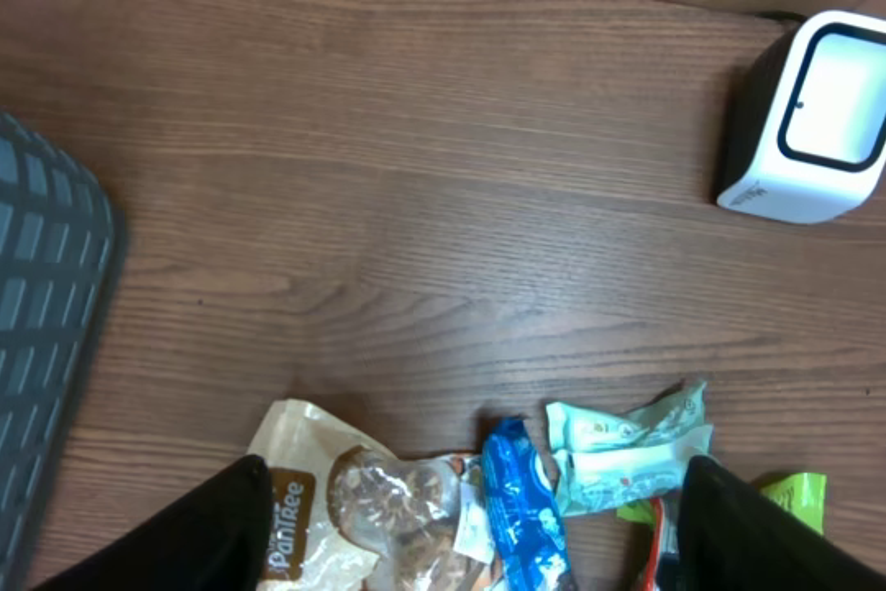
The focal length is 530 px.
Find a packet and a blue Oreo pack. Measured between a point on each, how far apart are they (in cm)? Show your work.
Packet: pixel (617, 476), depth ≈ 36.1 cm
Blue Oreo pack: pixel (519, 494), depth ≈ 35.0 cm
Difference across the image ≈ 6.9 cm
Depth difference = 36.1 - 35.0 = 1.1 cm
Distance = √(difference across the image² + depth difference²) = √(6.9² + 1.1²) = 7.0 cm
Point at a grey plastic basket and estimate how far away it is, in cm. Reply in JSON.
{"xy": [30, 219], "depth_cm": 27.1}
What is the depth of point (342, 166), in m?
0.40
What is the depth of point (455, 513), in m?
0.36
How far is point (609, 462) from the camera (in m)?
0.36
